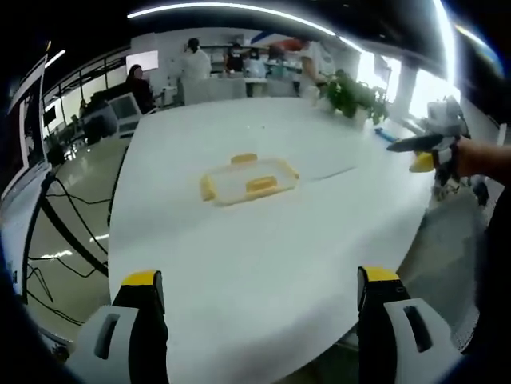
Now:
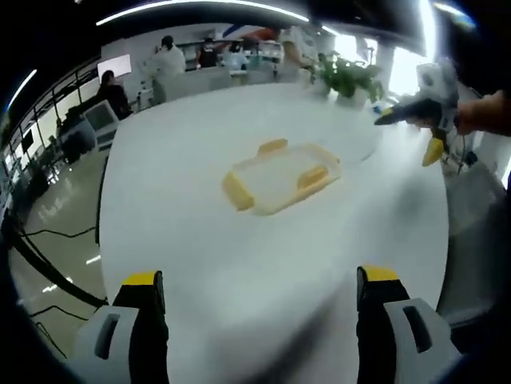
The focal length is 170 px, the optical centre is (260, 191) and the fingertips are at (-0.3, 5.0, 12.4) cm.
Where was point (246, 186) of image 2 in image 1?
[213, 185]
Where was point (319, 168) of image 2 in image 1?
[266, 179]
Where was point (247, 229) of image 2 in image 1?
[203, 212]
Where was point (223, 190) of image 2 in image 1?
[199, 186]
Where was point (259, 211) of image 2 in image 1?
[217, 203]
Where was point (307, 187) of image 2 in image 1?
[255, 191]
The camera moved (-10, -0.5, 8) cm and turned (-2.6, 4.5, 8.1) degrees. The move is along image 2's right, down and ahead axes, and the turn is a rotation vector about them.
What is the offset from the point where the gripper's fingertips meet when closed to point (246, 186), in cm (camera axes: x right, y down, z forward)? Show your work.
Same point in image 1: (213, 185)
Lens distortion: small
Without the rotation = (213, 185) rotated by (2.6, -4.5, -8.1) degrees = (197, 185)
Shift in x = 197 - 246 = -49 px
Pixels from centre = 197 - 260 = -63 px
Depth = (focal length * move right - pixels from centre * move ahead) / shift = (170 * (-10) - (-63) * 8) / (-49) = (-1700 - (-504)) / (-49) = -1196 / (-49) = 24.4 cm
Right of the camera = (x - centre x) * depth / focal length = (246 - 260) * 24.4 / 170 = -2.0 cm
Down from the camera = (y - centre y) * depth / focal length = (186 - 191) * 24.4 / 170 = -0.7 cm
Offset = (right, down, depth) - fingertips = (-2.0, -0.7, 24.4) - (-0.3, 5.0, 12.4) = (-1.7, -5.7, 12.0) cm
Would closing now pinch that exact spot? no
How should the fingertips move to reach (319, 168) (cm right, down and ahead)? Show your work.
Same point in image 1: (266, 179)
Lens distortion: small
Without the rotation = (266, 179) rotated by (2.6, -4.5, -8.1) degrees = (250, 171)
Shift in x = 250 - 319 = -69 px
Pixels from centre = 250 - 260 = -10 px
Depth = (focal length * move right - pixels from centre * move ahead) / shift = (170 * (-10) - (-10) * 8) / (-69) = (-1700 - (-80)) / (-69) = -1620 / (-69) = 23.5 cm
Right of the camera: about 8.7 cm
Down from the camera: about -3.4 cm
Offset = (right, down, depth) - fingertips = (8.7, -3.4, 23.5) - (-0.3, 5.0, 12.4) = (9.0, -8.4, 11.1) cm
Would closing now pinch that exact spot? no
